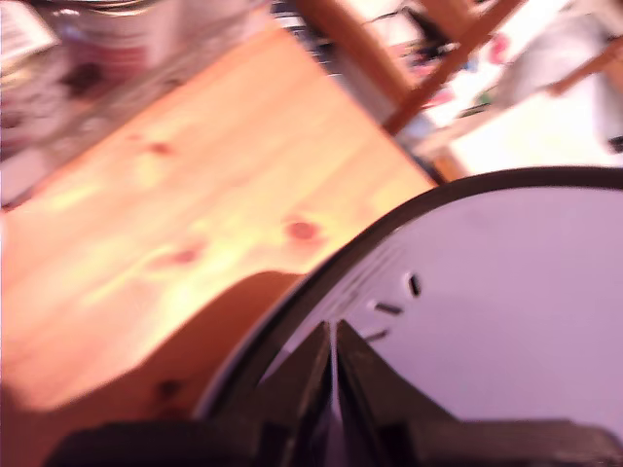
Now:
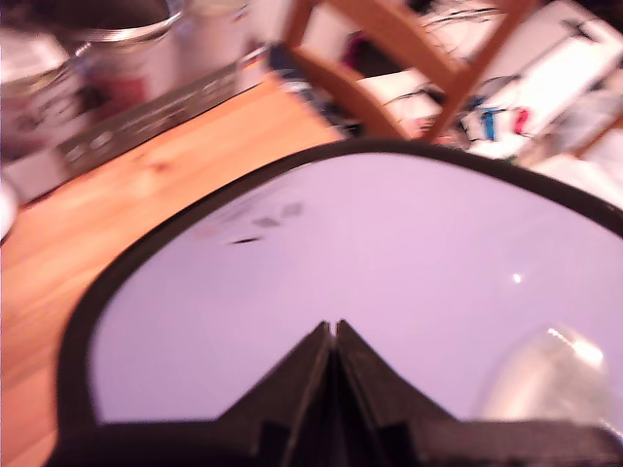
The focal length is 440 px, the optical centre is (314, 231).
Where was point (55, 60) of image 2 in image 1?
[40, 41]
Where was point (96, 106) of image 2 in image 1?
[87, 85]
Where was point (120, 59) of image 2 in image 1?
[117, 31]
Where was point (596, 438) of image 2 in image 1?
on the gripper
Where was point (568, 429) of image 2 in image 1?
on the gripper
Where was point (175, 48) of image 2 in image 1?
[179, 7]
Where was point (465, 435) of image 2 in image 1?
on the gripper
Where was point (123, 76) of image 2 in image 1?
[119, 49]
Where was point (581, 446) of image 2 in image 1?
on the gripper
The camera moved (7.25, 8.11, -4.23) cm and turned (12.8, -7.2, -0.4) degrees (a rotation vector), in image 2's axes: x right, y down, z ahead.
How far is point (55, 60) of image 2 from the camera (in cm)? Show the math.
Same point in image 1: (40, 41)
Lens distortion: small
Without the rotation = (40, 41) rotated by (-12.8, 7.2, 0.4) degrees = (127, 156)
Parallax in y = 156 - 60 = 96 px
Pixels from centre = 156 - 231 = -75 px
Depth = (focal length × move down - pixels from centre × move ahead) / parallax = (440 × 8.11 - (-75) × (-4.23)) / 96 = (3568.4 - 317.25) / 96 = 3251.15 / 96 = 33.9 cm
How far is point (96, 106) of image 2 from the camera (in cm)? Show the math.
Same point in image 1: (87, 85)
Lens distortion: small
Without the rotation = (87, 85) rotated by (-12.8, 7.2, 0.4) degrees = (162, 192)
Parallax in y = 192 - 106 = 86 px
Pixels from centre = 192 - 231 = -39 px
Depth = (focal length × move down - pixels from centre × move ahead) / parallax = (440 × 8.11 - (-39) × (-4.23)) / 86 = (3568.4 - 164.97) / 86 = 3403.43 / 86 = 39.6 cm
